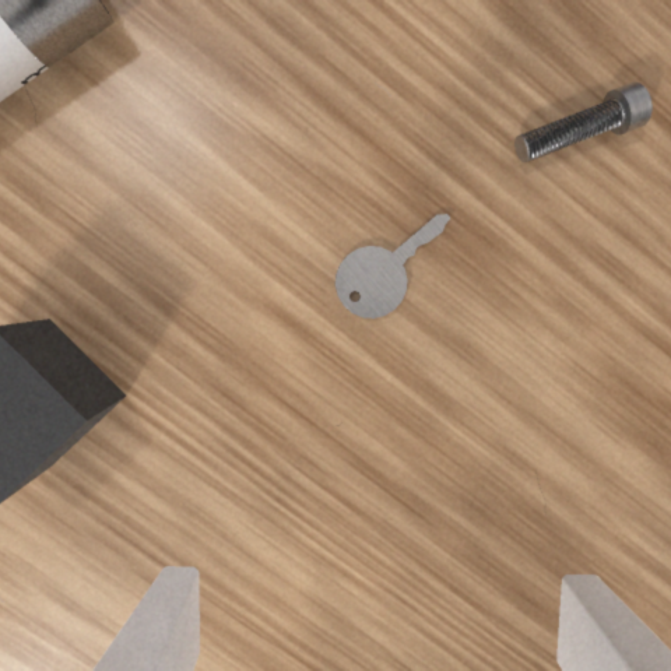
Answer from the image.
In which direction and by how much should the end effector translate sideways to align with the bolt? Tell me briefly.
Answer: For the bolt: 7.8 centimetres to the right.
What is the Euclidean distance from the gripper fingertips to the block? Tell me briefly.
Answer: I'd put it at 12.1 centimetres.
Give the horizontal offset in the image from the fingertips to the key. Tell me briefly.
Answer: It comes to 0.8 centimetres to the right.
